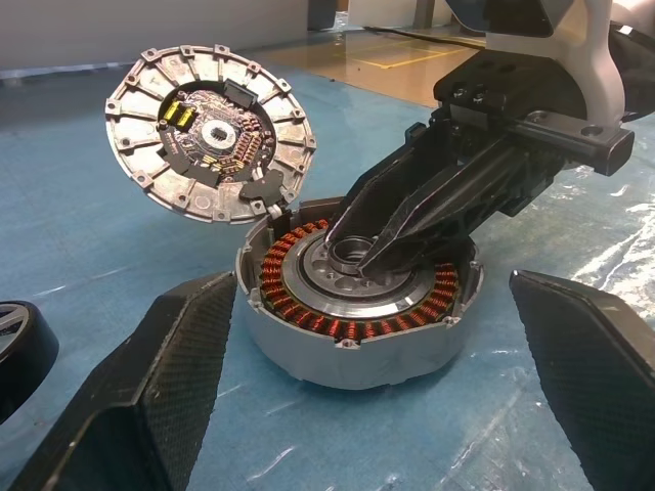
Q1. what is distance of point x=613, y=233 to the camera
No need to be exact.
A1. It's about 0.22 m away.

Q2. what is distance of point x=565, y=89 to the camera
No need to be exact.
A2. It's about 0.14 m away.

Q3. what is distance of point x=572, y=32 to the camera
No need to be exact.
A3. It's about 0.13 m away.

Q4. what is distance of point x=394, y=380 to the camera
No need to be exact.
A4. It's about 0.13 m away.

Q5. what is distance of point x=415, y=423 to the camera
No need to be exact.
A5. It's about 0.13 m away.

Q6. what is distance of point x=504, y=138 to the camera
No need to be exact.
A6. It's about 0.14 m away.

